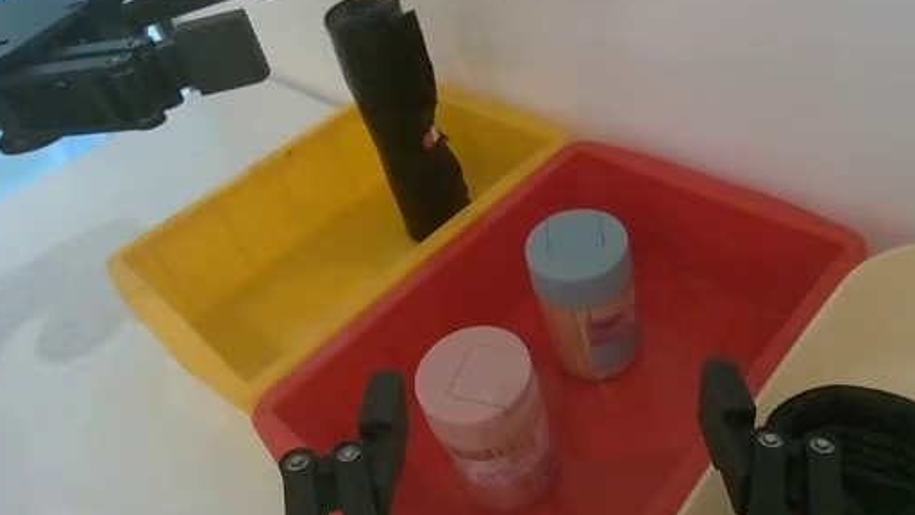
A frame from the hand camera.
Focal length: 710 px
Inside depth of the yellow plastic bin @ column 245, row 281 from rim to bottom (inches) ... 2.7
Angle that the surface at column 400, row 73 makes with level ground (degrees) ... 84
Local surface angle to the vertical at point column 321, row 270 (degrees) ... 89
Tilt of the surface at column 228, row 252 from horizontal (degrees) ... 87
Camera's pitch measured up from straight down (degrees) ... 48
